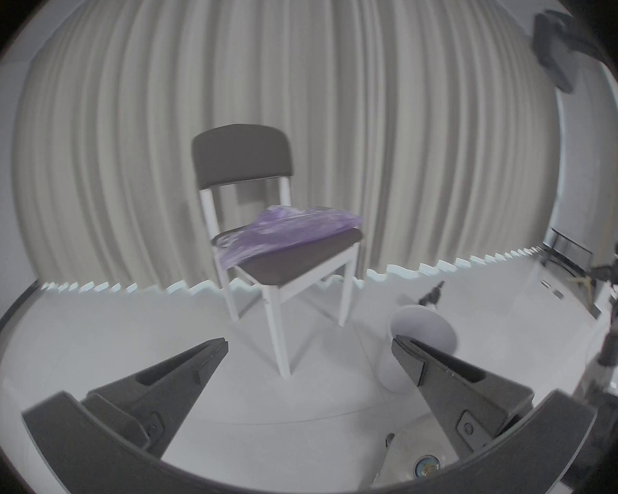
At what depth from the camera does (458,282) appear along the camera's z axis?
1.00 m

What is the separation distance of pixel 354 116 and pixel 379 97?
0.695 feet

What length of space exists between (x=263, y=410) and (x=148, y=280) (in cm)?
102.4

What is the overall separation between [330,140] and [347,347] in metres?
0.92

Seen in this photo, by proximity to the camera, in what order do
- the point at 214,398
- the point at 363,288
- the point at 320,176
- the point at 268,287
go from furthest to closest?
the point at 363,288 > the point at 320,176 > the point at 214,398 > the point at 268,287

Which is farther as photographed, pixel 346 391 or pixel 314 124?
pixel 314 124

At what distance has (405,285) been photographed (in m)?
1.03

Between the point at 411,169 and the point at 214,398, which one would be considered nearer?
the point at 214,398

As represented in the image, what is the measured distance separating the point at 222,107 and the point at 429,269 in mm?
1597

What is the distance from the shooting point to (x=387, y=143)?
0.80 m

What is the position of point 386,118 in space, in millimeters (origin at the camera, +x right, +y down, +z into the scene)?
(389, -643, 743)

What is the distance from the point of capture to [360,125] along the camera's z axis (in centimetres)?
71.2

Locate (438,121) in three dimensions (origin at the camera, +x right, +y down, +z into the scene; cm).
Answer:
(72.4, -70.1, 74.3)

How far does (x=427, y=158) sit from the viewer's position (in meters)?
0.81

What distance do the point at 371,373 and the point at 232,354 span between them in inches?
21.57

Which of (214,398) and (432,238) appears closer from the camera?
(214,398)

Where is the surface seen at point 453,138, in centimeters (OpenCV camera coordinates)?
(84.7, -63.4, 77.7)

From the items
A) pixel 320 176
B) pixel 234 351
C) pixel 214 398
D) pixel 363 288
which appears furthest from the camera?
pixel 363 288

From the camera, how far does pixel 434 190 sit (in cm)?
92.4

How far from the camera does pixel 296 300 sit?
96.2cm

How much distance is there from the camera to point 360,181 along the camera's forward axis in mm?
823

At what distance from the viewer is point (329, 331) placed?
2.462ft

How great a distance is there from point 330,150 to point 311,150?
0.09 meters
